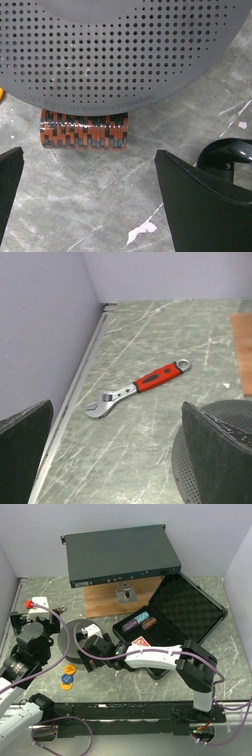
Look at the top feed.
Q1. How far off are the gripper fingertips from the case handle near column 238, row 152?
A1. Looks like 117 mm.

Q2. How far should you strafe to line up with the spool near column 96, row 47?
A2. Looks like 5 mm to the right.

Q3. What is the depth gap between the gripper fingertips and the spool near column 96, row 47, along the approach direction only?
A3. Roughly 42 mm.

